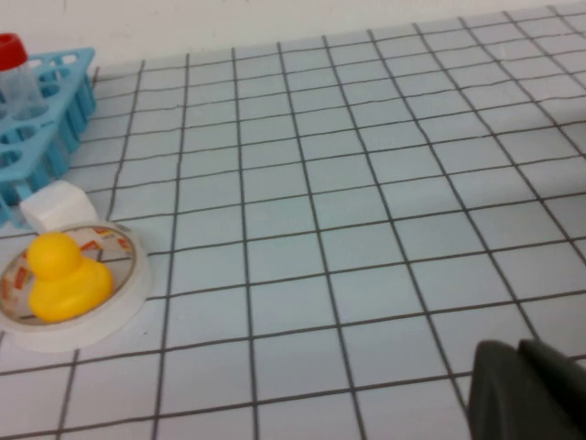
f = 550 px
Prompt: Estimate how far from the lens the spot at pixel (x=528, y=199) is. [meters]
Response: 0.36m

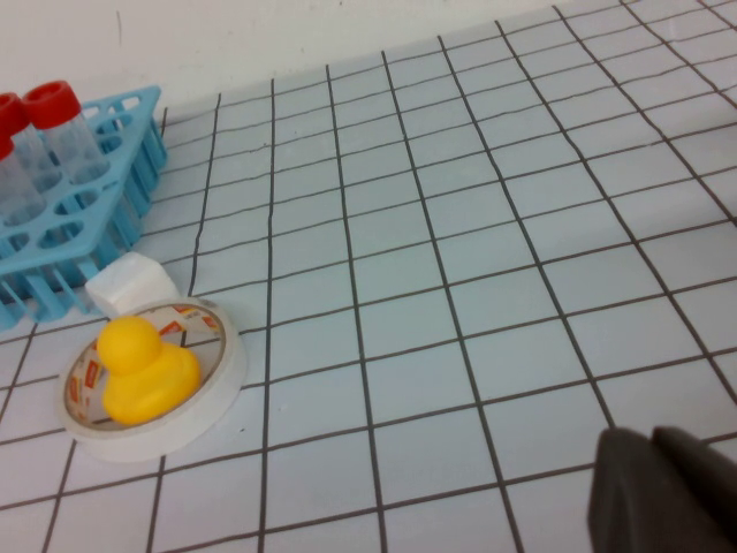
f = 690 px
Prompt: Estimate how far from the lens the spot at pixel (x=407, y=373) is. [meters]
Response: 0.32m

